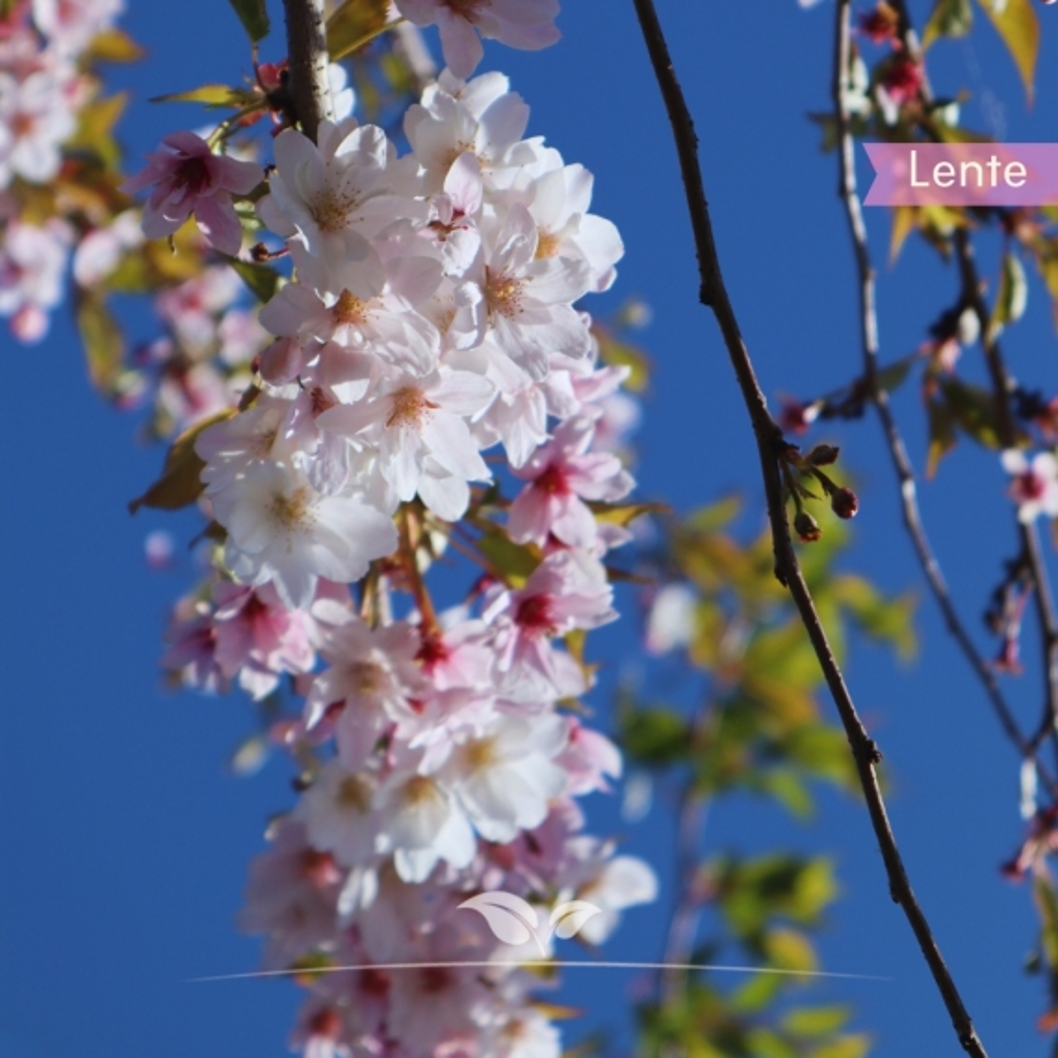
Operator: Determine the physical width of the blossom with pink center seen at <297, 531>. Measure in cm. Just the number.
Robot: 3.7
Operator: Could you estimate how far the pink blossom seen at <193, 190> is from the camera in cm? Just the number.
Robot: 40.7
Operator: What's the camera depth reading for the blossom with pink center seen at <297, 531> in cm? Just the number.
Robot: 42.1
